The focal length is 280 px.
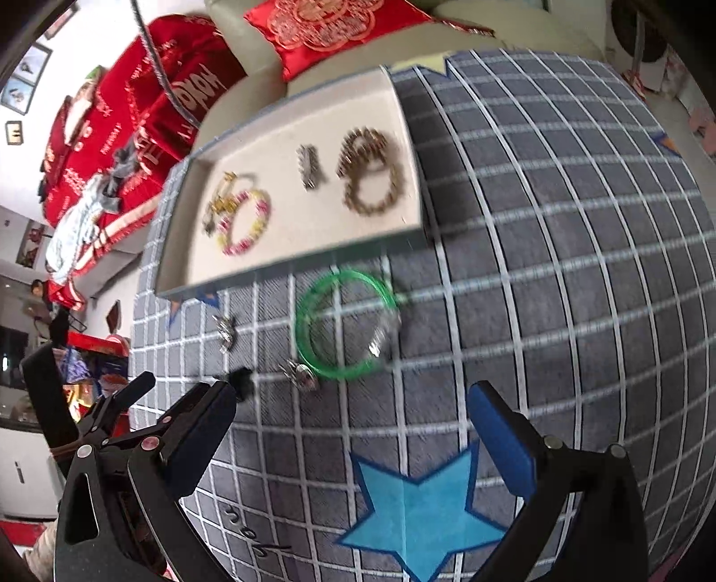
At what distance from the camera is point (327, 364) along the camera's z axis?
19.2 cm

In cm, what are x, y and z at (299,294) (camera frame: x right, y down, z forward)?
(-4.0, -0.9, 21.4)

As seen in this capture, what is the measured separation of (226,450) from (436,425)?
0.621ft

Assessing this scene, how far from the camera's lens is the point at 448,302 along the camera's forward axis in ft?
0.55

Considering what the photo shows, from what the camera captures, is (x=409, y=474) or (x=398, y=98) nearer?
(x=409, y=474)

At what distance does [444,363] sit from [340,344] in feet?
0.24

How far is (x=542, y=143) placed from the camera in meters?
0.16

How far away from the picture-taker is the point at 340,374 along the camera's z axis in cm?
18.2

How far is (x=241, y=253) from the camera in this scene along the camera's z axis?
24.8 centimetres

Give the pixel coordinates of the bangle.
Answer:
(345, 327)

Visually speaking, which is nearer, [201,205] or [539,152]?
[539,152]

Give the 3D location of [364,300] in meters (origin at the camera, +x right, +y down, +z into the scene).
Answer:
(0.009, -0.004, 0.191)

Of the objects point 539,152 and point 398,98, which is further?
point 398,98

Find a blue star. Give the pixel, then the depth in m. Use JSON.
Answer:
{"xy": [416, 511], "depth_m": 0.144}

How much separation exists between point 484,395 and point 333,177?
207mm

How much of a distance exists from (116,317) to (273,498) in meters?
2.14

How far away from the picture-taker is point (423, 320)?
0.565ft

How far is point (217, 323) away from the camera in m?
0.25

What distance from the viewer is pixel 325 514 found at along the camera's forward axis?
0.545 ft
